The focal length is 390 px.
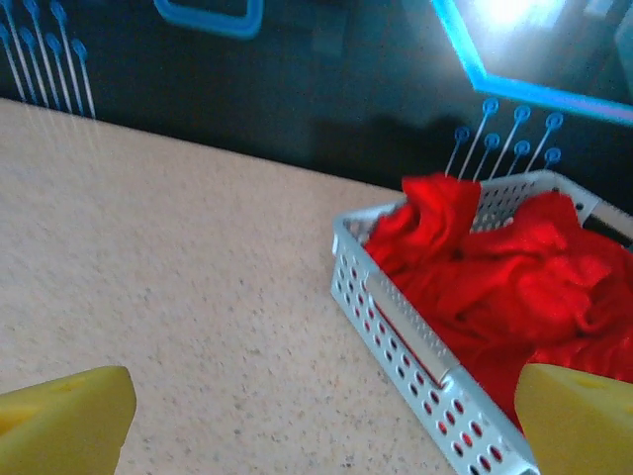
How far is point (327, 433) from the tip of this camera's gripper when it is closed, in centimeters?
19.1

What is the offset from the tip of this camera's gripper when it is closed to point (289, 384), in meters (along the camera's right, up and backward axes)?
(-0.022, -0.070, -0.189)

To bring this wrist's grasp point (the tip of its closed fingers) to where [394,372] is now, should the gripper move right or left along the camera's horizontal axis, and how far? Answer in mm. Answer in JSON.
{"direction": "right", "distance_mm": 55}

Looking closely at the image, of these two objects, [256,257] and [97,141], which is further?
[97,141]

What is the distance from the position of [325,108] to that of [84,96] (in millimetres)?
345

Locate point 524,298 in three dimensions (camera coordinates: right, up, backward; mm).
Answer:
(145, -40, -270)

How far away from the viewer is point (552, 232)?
0.278 metres

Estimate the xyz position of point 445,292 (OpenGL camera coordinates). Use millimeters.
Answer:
(94, -38, -286)

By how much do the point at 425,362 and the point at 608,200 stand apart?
0.411 metres

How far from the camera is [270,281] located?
35.6 centimetres

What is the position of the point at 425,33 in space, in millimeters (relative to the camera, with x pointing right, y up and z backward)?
(115, 223, -411)

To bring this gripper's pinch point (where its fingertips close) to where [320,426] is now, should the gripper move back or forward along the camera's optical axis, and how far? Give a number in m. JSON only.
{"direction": "forward", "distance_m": 0.169}

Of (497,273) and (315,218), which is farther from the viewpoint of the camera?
(315,218)

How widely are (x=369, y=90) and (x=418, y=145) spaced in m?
0.093

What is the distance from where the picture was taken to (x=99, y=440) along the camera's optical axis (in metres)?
0.082

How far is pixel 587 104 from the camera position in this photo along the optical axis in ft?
1.375

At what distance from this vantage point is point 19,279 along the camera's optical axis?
31.5 centimetres

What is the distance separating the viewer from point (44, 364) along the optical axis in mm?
265

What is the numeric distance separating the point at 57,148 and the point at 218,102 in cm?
20.2

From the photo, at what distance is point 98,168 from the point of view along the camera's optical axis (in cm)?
44.8

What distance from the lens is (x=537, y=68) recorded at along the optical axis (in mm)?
409

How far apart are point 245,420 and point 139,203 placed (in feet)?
0.867

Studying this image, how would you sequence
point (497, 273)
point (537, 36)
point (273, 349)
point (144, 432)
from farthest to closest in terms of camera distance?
point (537, 36)
point (273, 349)
point (497, 273)
point (144, 432)

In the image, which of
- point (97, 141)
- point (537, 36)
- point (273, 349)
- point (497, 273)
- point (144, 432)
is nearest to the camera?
point (144, 432)

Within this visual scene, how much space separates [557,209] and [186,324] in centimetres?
36.4

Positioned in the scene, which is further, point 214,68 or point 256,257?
point 214,68

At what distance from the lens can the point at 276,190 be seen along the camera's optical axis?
0.469 meters
